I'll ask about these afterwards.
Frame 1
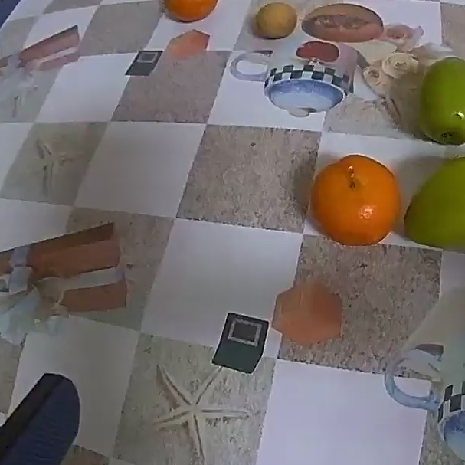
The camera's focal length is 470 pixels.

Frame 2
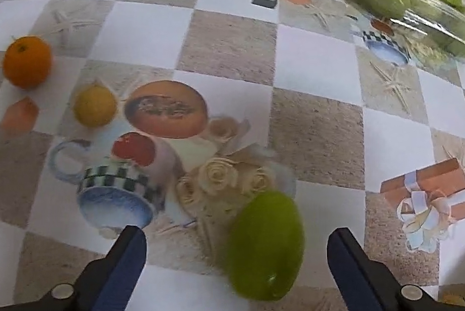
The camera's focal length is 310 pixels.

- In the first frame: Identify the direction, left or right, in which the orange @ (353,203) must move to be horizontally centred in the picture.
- left
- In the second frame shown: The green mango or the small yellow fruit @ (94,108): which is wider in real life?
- the green mango
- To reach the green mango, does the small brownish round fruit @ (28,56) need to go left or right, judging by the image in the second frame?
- right
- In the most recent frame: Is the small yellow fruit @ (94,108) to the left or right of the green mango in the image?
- left
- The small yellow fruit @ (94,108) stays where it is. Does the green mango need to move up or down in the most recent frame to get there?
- up
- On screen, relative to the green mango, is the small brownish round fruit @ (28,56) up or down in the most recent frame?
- up
